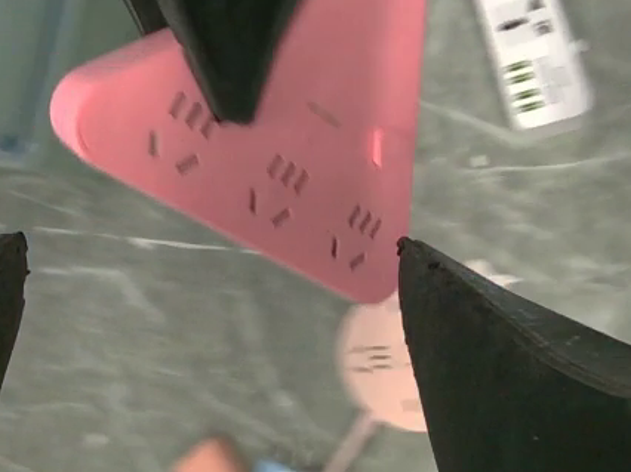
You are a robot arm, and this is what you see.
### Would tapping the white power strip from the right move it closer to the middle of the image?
yes

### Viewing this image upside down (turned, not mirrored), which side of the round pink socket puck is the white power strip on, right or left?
left

